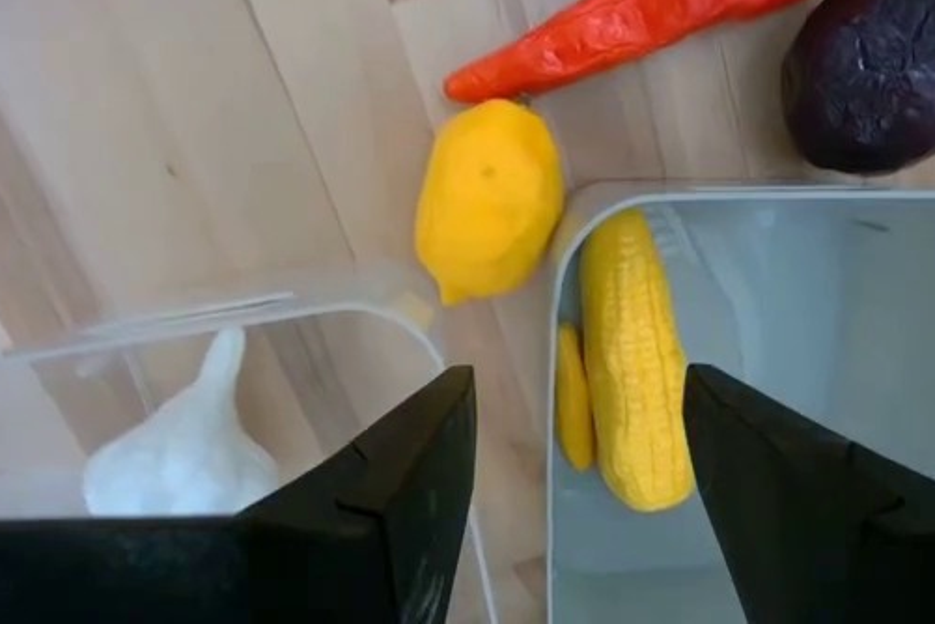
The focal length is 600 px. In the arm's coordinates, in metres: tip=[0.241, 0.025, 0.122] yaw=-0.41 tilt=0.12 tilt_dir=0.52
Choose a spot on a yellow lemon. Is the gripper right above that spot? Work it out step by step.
Yellow lemon: pixel (489, 204)
Spot straight below the gripper: (535, 274)
Offset right in the picture ≈ -0.015 m
Offset up in the picture ≈ 0.024 m
Picture right, in the arm's axes = (cos(yaw), sin(yaw)) = (cos(-0.41), sin(-0.41)) = (0.917, -0.399)
Picture up, in the arm's axes = (-sin(yaw), cos(yaw)) = (0.399, 0.917)
Move = offset right × picture right + offset up × picture up = -0.015 × (0.917, -0.399) + 0.024 × (0.399, 0.917) = (-0.004, 0.028) m
New position = tip + move = (0.241, 0.025) + (-0.004, 0.028) = (0.237, 0.053) m
Length of the move = √((-0.004)² + 0.028²) = 0.028 m
Lined up (within 0.02 m)? 0.028 ≥ 0.02, so no
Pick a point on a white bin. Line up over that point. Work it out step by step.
White bin: pixel (859, 294)
Spot straight below the gripper: (535, 274)
Offset right in the picture ≈ 0.130 m
Offset up in the picture ≈ -0.015 m
Picture right, in the arm's axes = (cos(yaw), sin(yaw)) = (cos(-0.41), sin(-0.41)) = (0.917, -0.399)
Picture up, in the arm's axes = (-sin(yaw), cos(yaw)) = (0.399, 0.917)
Move = offset right × picture right + offset up × picture up = 0.130 × (0.917, -0.399) + (-0.015) × (0.399, 0.917) = (0.113, -0.066) m
New position = tip + move = (0.241, 0.025) + (0.113, -0.066) = (0.354, -0.041) m
Length of the move = √(0.113² + (-0.066)²) = 0.131 m
Lined up already (within 0.02 m)? 0.131 ≥ 0.02, so no
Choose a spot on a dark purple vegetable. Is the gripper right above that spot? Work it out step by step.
Dark purple vegetable: pixel (893, 64)
Spot straight below the gripper: (535, 274)
Offset right in the picture ≈ 0.101 m
Offset up in the picture ≈ 0.066 m
Picture right, in the arm's axes = (cos(yaw), sin(yaw)) = (cos(-0.41), sin(-0.41)) = (0.917, -0.399)
Picture up, in the arm's axes = (-sin(yaw), cos(yaw)) = (0.399, 0.917)
Move = offset right × picture right + offset up × picture up = 0.101 × (0.917, -0.399) + 0.066 × (0.399, 0.917) = (0.119, 0.020) m
New position = tip + move = (0.241, 0.025) + (0.119, 0.020) = (0.360, 0.045) m
Length of the move = √(0.119² + 0.020²) = 0.121 m
Lined up (within 0.02 m)? 0.121 ≥ 0.02, so no
